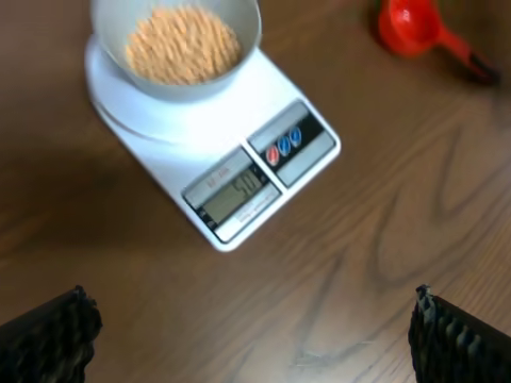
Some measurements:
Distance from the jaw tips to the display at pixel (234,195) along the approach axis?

Approx. 7.3 in

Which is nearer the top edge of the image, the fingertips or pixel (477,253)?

Pixel (477,253)

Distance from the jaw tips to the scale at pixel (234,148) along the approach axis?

Approx. 8.3 in

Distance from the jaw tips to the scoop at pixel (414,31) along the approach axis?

Approx. 13.1 in

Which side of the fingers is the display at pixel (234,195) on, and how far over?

0.7 in to the left

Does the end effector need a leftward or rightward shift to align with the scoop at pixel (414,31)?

Right

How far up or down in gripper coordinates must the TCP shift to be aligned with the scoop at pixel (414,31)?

2.6 in up

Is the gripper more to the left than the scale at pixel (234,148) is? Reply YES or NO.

NO

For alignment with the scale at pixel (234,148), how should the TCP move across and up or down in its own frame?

0.8 in to the left; 0.9 in down

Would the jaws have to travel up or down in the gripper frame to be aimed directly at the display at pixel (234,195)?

Down

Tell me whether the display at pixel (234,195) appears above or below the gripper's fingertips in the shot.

Above

